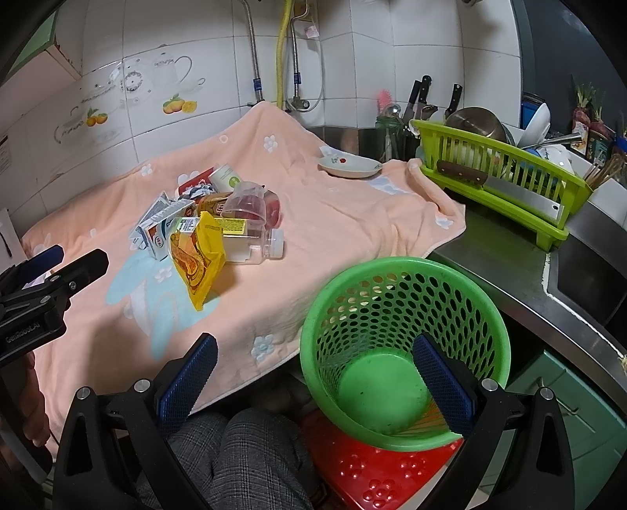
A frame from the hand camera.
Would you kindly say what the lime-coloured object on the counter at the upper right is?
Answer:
It is a plastic dish rack.
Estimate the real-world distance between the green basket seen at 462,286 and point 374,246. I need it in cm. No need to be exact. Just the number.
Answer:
15
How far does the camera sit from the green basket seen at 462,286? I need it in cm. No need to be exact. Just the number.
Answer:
31
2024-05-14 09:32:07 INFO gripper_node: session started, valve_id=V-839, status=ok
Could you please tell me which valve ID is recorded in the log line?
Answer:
The valve ID recorded in the log line is V-839.
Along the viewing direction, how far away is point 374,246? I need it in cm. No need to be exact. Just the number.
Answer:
36
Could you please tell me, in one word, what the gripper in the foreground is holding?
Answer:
Nothing
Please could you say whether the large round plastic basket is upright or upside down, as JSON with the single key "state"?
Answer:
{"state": "upright"}
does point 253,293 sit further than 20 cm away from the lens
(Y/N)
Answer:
Y.
